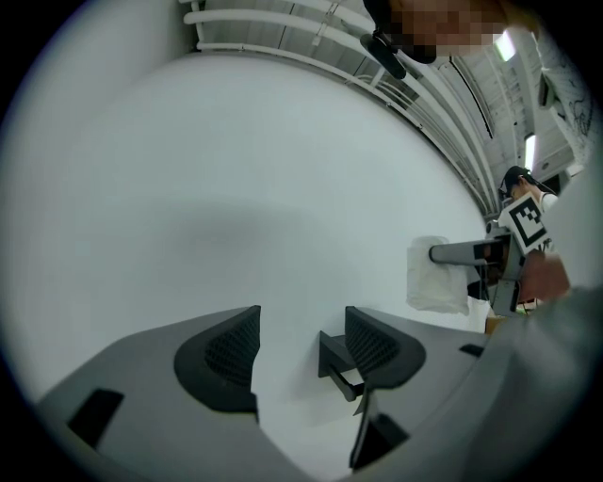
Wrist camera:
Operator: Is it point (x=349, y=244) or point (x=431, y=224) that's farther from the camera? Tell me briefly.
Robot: Point (x=431, y=224) is the more distant one.
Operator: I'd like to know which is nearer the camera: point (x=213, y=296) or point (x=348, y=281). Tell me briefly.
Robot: Point (x=213, y=296), it seems.
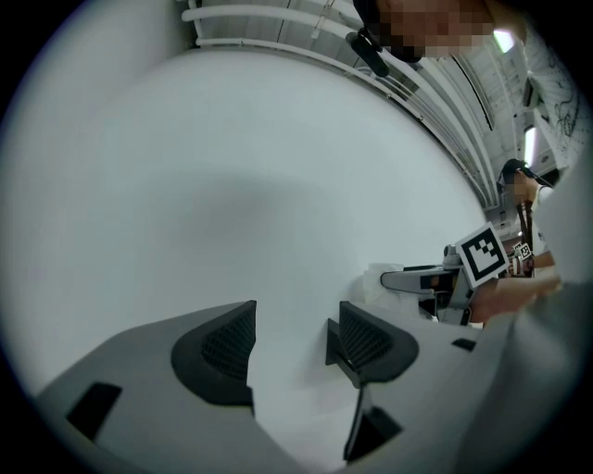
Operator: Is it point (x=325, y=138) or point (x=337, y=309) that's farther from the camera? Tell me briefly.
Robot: Point (x=325, y=138) is the more distant one.
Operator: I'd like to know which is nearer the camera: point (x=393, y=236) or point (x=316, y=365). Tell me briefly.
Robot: Point (x=316, y=365), it seems.
